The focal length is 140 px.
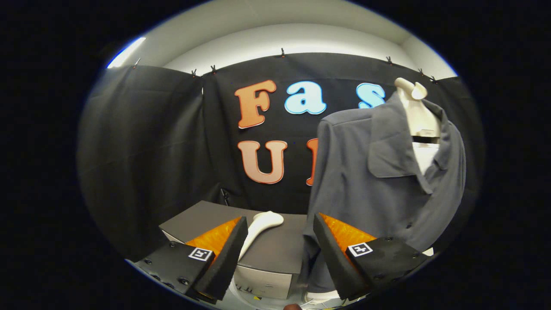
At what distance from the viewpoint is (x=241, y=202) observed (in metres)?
1.089

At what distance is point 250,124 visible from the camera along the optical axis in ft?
2.944

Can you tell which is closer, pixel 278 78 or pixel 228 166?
pixel 278 78

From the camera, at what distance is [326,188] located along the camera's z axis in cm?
21.1

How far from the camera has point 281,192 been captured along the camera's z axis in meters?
0.909

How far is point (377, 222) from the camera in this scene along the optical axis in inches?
7.47

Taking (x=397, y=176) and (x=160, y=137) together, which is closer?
(x=397, y=176)

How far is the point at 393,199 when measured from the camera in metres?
0.178

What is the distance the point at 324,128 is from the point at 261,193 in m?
0.831

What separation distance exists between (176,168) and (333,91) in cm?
110.6

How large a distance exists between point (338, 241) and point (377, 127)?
0.681ft

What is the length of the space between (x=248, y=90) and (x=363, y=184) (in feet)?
3.138

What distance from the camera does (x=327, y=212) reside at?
20.5cm

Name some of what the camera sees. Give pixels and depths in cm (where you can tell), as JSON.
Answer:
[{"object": "pale form", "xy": [415, 107]}, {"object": "shirt", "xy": [369, 181], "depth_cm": 19.4}, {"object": "grey box", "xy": [275, 253], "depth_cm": 30.9}, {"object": "steamer", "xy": [260, 228], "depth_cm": 38.9}]

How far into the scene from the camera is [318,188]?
236 mm

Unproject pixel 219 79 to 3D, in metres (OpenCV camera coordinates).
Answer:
(-0.474, -0.744, 0.873)

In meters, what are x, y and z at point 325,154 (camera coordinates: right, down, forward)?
(0.079, -0.013, 0.234)

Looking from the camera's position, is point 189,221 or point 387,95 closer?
point 189,221
